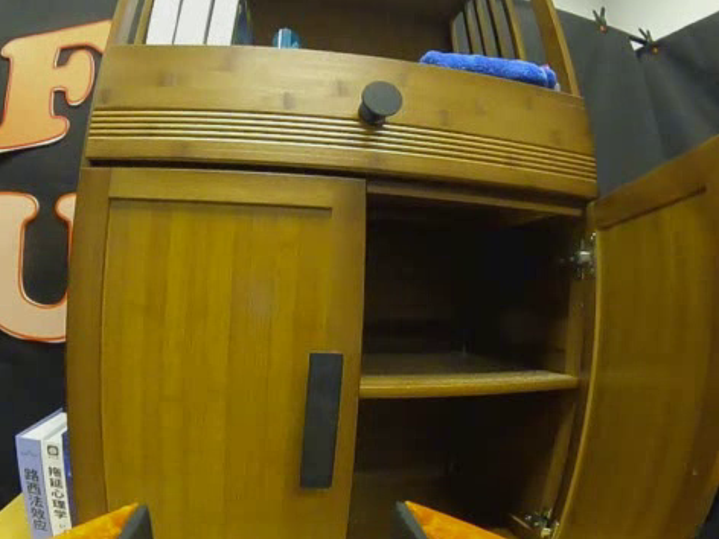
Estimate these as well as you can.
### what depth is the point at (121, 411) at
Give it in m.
0.382 metres

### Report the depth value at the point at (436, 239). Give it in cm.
82.2 centimetres

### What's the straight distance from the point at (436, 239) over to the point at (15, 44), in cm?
96.2 centimetres

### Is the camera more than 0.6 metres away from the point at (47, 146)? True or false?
true

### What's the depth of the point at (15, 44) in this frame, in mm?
726 millimetres

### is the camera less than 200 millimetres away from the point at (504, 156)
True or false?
false

